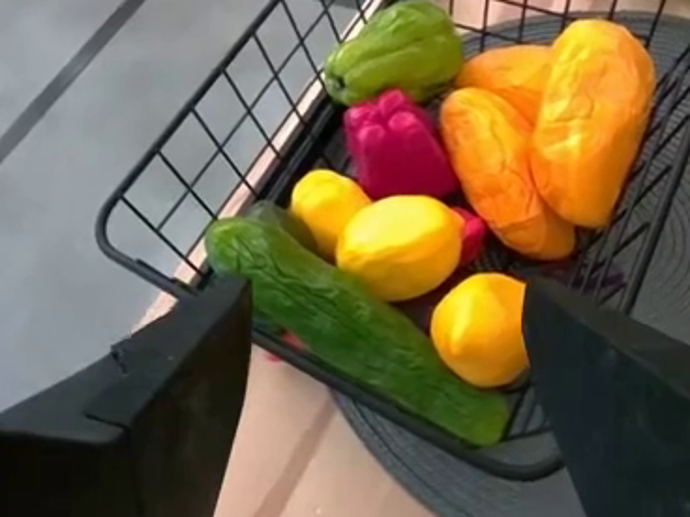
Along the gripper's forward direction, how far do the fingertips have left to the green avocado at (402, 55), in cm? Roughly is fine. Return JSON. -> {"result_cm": 28}
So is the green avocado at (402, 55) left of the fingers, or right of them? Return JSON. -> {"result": "right"}
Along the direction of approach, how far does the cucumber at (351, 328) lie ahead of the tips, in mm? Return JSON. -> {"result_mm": 158}
